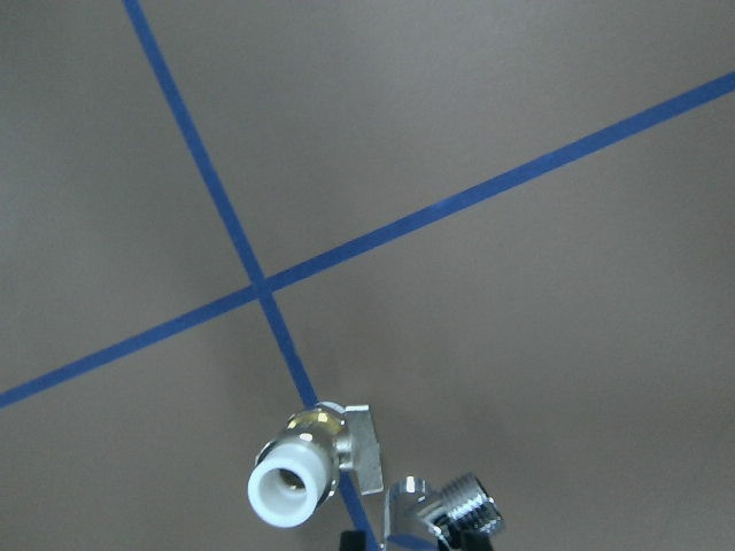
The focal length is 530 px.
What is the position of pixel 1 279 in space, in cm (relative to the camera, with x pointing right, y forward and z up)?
(-25.8, 37.1, -0.4)

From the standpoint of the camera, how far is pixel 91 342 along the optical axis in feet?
1.189

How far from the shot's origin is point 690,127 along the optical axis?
292 millimetres

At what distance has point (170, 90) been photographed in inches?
13.46

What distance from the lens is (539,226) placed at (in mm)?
309

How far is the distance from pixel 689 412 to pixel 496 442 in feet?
0.359

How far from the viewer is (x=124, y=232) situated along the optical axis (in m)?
0.353

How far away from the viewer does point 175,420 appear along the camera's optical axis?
35.5 centimetres

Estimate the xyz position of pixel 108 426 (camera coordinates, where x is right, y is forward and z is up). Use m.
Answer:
(-0.178, 0.364, -0.105)

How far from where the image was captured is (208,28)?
13.22 inches

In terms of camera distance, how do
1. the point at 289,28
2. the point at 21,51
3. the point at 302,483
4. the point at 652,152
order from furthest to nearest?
1. the point at 21,51
2. the point at 289,28
3. the point at 652,152
4. the point at 302,483

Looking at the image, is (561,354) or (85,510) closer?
(561,354)

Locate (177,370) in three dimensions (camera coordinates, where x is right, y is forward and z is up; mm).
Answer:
(-127, 353, -64)

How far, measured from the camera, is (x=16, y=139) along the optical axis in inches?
14.29

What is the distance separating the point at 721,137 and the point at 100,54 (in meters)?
0.382

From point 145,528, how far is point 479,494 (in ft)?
0.951

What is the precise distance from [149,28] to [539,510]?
0.389 m

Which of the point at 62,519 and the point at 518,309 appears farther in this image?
the point at 62,519

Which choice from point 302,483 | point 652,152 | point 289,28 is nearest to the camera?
point 302,483

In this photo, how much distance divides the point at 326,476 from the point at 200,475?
0.140 metres

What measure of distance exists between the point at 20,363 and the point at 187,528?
166 millimetres

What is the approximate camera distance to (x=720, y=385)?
29.7 centimetres
